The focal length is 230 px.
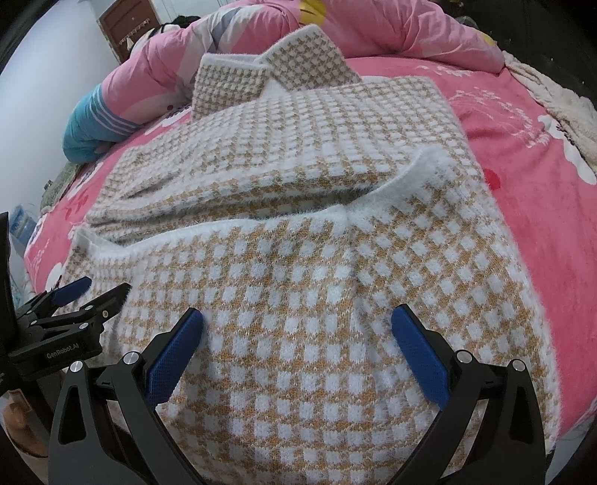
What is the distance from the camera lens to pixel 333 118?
16.7 centimetres

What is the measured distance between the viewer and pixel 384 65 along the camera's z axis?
328 millimetres

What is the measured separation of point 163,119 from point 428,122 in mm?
641

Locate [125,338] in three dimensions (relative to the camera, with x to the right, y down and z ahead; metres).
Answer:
(-0.112, 0.060, 0.112)

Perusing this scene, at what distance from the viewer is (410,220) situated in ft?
0.366

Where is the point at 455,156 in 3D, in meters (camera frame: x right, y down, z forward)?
(0.108, -0.062, 0.120)

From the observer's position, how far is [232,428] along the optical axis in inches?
3.26

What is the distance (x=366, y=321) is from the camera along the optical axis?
0.099 metres

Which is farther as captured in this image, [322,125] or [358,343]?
[322,125]

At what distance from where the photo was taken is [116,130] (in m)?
0.496

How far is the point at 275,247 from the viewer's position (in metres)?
0.116

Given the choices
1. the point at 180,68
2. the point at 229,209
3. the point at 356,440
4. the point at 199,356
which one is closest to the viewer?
the point at 356,440

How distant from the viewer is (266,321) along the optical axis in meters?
0.104

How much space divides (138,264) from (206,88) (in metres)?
0.265

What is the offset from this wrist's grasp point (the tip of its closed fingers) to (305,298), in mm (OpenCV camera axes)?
(3, -13, -26)

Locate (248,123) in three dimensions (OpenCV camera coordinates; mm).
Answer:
(-44, -113, 186)

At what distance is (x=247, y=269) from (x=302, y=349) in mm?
47

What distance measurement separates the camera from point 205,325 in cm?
10.8

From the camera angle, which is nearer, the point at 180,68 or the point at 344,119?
the point at 344,119

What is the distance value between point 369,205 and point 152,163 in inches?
10.10

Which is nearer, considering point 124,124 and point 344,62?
point 344,62

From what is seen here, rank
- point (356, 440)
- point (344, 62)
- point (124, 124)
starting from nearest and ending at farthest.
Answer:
point (356, 440) → point (344, 62) → point (124, 124)

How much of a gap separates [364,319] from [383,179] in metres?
0.076

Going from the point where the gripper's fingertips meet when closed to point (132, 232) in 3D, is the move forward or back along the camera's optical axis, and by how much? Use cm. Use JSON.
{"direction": "forward", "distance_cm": 4.2}

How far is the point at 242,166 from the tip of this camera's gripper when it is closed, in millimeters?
107

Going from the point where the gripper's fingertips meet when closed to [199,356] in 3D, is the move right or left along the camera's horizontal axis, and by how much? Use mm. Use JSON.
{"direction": "left", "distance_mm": 51}

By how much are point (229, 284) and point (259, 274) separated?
0.016m
